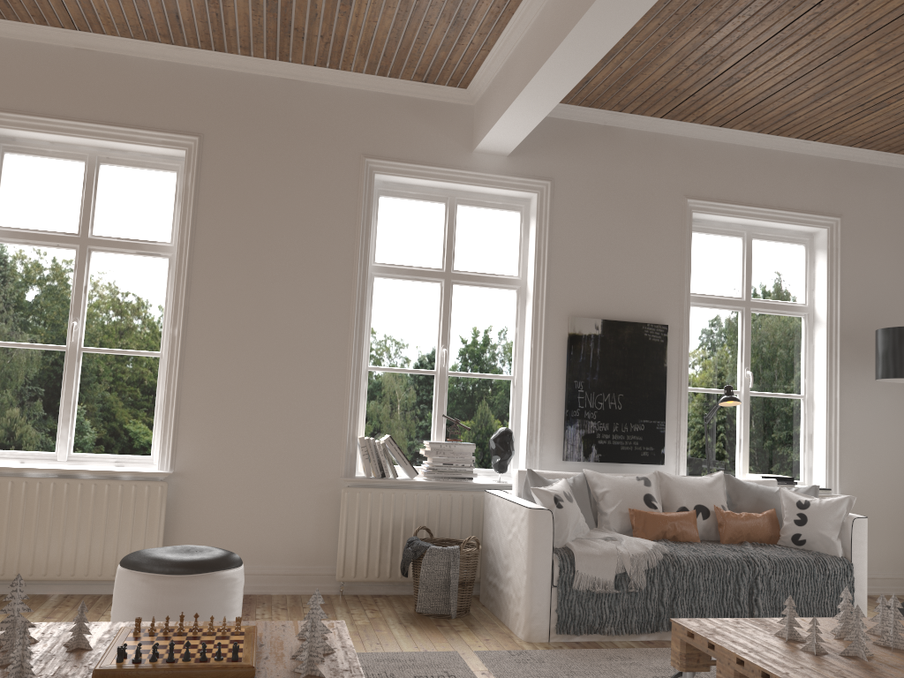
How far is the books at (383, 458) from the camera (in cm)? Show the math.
Edges: (379, 439), (389, 478)
Real size ≈ 24.0 cm
Apparent size = √((389 − 379)² + (478 − 439)²) = 40 px
Focal length ≈ 780 px
Distance from the camera = focal length × real size / apparent size = 780 × 24.0 / 40 = 468.0 cm
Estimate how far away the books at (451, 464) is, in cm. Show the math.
Edges: (421, 464), (474, 464)
Real size ≈ 32.0 cm
Apparent size = 474 − 421 = 53 px
Distance from the camera = focal length × real size / apparent size = 780 × 32.0 / 53 = 470.9 cm
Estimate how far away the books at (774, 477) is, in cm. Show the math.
Edges: (748, 476), (795, 480)
Real size ≈ 31.9 cm
Apparent size = √((795 − 748)² + (480 − 476)²) = 47 px
Distance from the camera = focal length × real size / apparent size = 780 × 31.9 / 47 = 529.4 cm
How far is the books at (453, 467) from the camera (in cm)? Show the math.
Edges: (427, 468), (474, 467)
Real size ≈ 28.3 cm
Apparent size = √((474 − 427)² + (468 − 467)²) = 47 px
Distance from the camera = focal length × real size / apparent size = 780 × 28.3 / 47 = 469.7 cm
